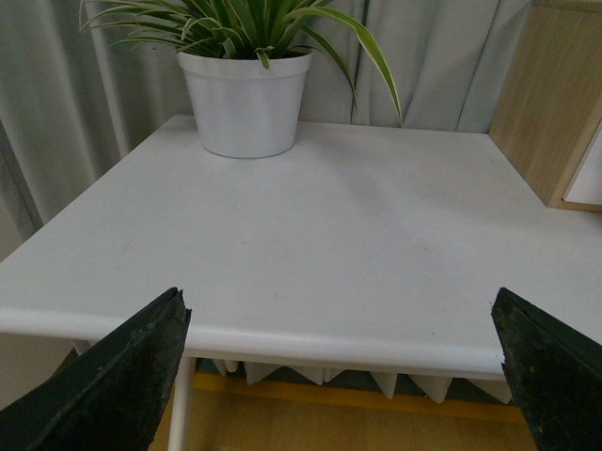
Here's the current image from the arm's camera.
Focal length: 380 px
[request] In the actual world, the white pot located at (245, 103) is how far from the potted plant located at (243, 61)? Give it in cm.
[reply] About 5.5 centimetres apart.
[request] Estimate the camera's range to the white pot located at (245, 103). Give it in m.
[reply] The white pot located at (245, 103) sits about 0.472 metres away.
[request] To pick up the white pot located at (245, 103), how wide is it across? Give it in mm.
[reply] The white pot located at (245, 103): about 146 millimetres.
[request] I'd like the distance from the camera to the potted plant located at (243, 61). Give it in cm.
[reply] 43.0 centimetres, roughly.
